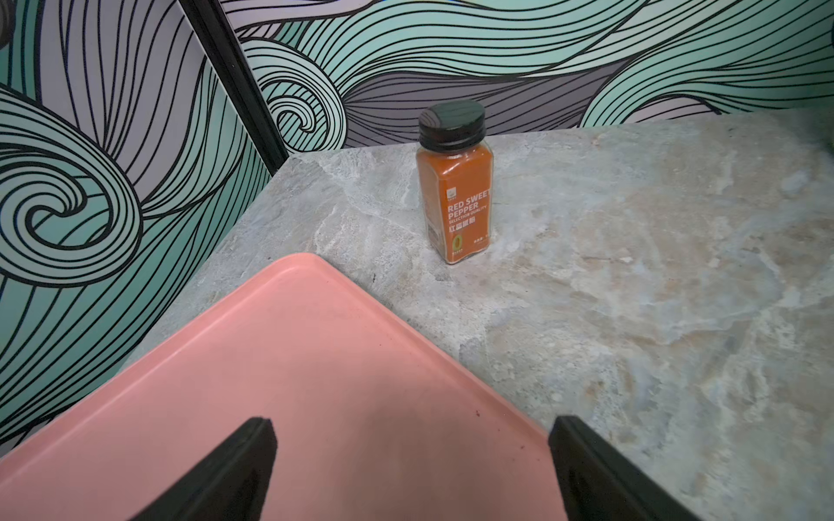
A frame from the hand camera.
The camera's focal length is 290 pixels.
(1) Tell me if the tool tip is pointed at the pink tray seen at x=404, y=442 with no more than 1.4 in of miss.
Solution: No.
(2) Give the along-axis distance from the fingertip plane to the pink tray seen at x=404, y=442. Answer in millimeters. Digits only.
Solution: 39
